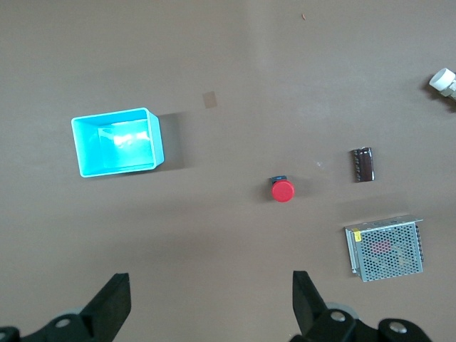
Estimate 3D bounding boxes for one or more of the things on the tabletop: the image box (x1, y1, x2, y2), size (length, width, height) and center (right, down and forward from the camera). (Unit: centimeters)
metal power supply: [345, 215, 423, 281], [12.5, 10.8, 3.8], [29.5, 14.5, 51.8] cm
black electronic component: [352, 147, 375, 182], [6.0, 2.9, 2.6], [25.3, -1.2, 51.3] cm
blue plastic bin: [71, 108, 164, 177], [14.9, 11.3, 6.4], [-20.0, -5.3, 53.0] cm

